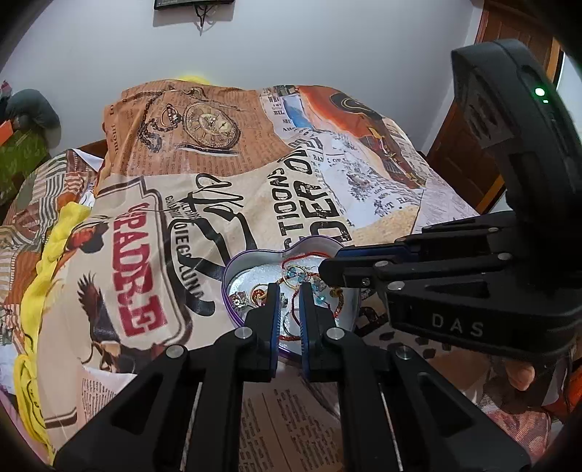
> What's the depth to point <114, 265> (centimeters)? Leave out the unit.
14
> What is the depth value of point <388, 359> (centimeters)? Leave out the unit.
7
> Which one is more in the foreground, point <456, 210> or point <391, 94>?
point <456, 210>
> Has point <399, 90> got more than 65 centimeters of space between it and the camera?
Yes
> So how far is point <279, 258> from point <388, 359> (centimeters)? Leave out the unit.
12
